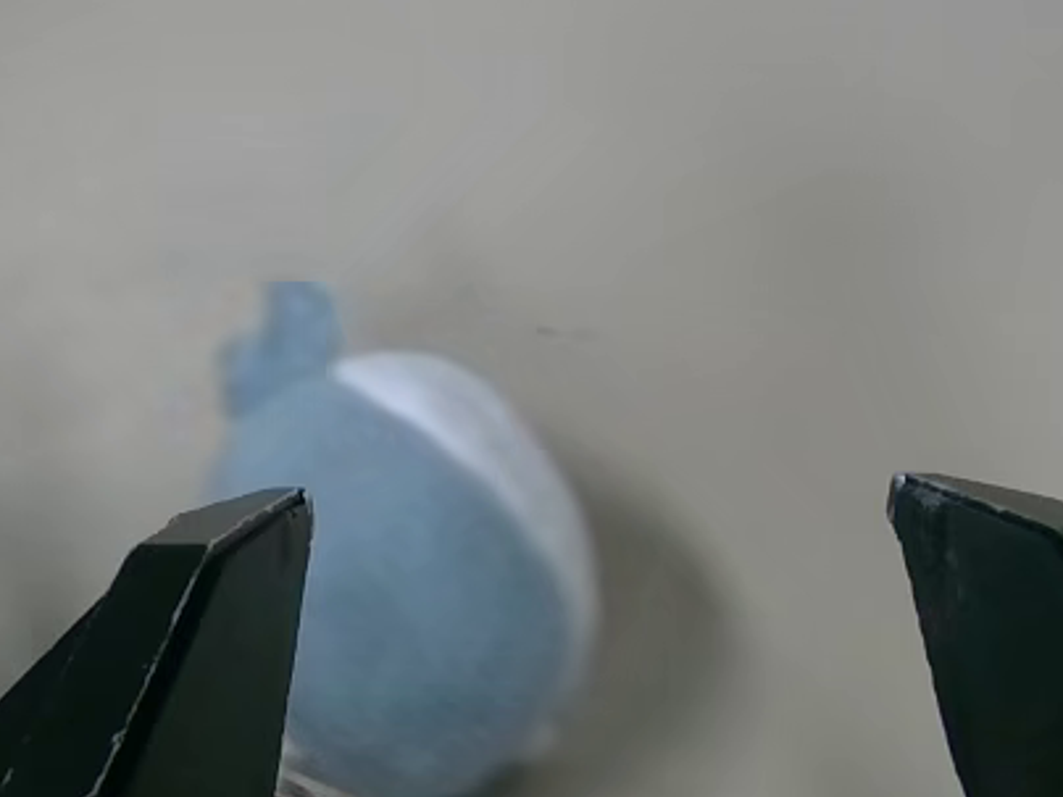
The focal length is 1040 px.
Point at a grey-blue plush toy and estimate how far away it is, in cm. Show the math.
Position in the image: (451, 566)
Edges: (352, 355), (480, 784)
Apparent span = √((480 − 352)² + (784 − 355)²) = 448 px
Physical span ≈ 8.2 cm
Distance = focal length × physical span ÷ apparent span = 1040 × 8.2 ÷ 448 = 19.0 cm
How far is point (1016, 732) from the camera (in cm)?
8.0
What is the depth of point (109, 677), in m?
0.066
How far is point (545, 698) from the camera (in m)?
0.186
